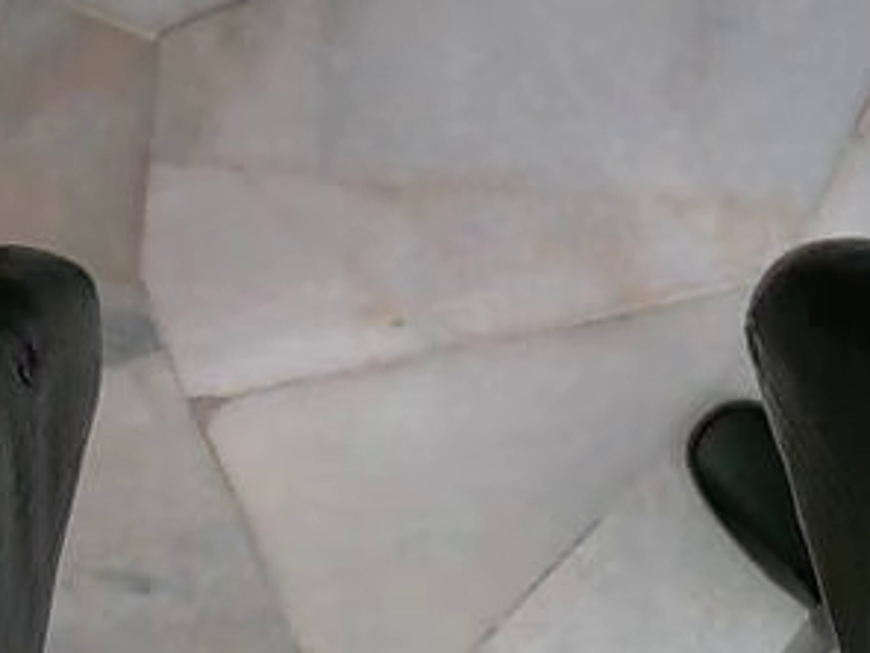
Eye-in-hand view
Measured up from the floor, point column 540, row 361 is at 0 mm.
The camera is 693 mm above the floor.
